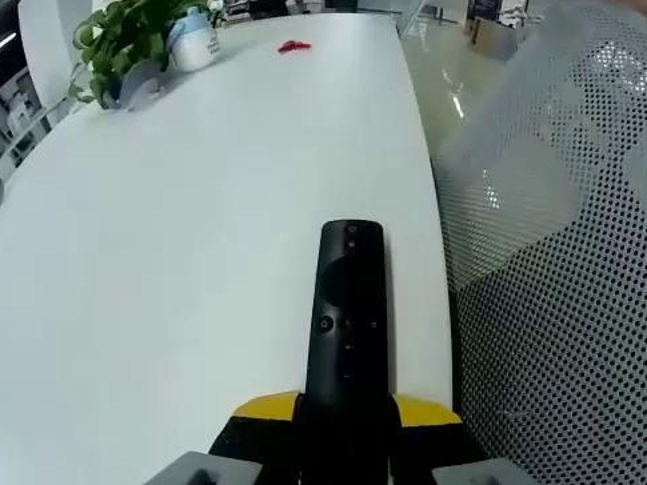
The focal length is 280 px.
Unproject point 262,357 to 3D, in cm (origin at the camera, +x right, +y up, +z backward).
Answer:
(-3.3, -6.0, -13.7)

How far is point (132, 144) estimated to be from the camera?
12.13 inches

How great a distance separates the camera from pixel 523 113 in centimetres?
13.7

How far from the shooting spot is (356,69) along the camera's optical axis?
389 mm

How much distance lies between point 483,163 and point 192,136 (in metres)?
0.300

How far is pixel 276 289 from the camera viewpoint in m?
0.162

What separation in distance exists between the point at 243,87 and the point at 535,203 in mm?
409

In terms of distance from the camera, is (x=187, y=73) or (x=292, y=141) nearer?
(x=292, y=141)

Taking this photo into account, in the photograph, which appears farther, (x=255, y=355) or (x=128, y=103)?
(x=128, y=103)

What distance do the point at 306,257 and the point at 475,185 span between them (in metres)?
0.132

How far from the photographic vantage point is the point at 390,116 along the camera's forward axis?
0.918 ft

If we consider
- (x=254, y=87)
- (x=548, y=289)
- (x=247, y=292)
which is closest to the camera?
(x=548, y=289)

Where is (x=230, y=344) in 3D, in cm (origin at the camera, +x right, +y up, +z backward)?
(-5.2, -5.5, -14.2)

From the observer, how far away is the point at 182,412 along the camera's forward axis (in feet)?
0.387

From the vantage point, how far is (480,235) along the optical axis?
17.1 centimetres

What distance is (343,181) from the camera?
21.5cm

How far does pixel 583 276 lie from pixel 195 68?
705mm

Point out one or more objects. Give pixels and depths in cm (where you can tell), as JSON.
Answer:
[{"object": "long black remote control", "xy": [348, 345], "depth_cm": 10.9}, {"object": "leafy green potted plant", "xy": [134, 25]}, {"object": "white spray bottle", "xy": [191, 45], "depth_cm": 44.1}]
